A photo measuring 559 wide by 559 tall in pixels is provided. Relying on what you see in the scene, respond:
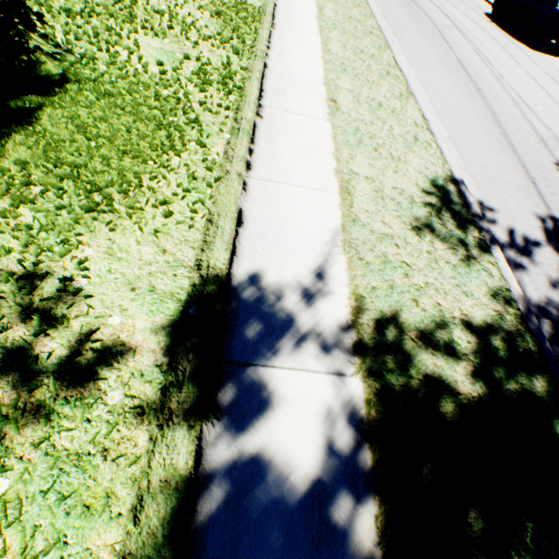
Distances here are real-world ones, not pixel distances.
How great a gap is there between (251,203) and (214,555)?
2.85 m

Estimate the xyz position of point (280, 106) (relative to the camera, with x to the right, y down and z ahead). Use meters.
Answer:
(0.02, -2.75, 4.46)

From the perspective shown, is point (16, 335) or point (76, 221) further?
point (76, 221)

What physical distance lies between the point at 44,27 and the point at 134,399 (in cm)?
415

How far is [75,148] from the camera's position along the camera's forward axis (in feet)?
10.3

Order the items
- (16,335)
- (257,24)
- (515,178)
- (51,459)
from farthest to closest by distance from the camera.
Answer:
(257,24), (515,178), (16,335), (51,459)

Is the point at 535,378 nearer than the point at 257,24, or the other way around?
the point at 535,378

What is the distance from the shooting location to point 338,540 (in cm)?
168

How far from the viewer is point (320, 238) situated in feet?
9.96

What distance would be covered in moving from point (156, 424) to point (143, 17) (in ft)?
24.5

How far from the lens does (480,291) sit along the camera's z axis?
3.06 meters

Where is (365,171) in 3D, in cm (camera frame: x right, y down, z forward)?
(120, -151, 391)

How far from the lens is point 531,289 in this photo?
342cm

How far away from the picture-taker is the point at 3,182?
8.81 feet

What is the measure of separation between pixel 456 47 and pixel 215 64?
8924 mm

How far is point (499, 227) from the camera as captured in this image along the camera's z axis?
4.01 meters

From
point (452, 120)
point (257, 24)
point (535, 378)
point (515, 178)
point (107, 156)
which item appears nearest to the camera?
point (535, 378)

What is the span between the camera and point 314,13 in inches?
305

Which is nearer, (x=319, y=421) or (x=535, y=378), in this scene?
(x=319, y=421)

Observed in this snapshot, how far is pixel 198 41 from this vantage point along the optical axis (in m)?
5.29

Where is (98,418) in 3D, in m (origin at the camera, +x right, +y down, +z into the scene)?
(-1.17, 0.90, 1.81)

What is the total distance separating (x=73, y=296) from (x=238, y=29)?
6.80 metres

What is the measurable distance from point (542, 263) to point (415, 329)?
8.59ft
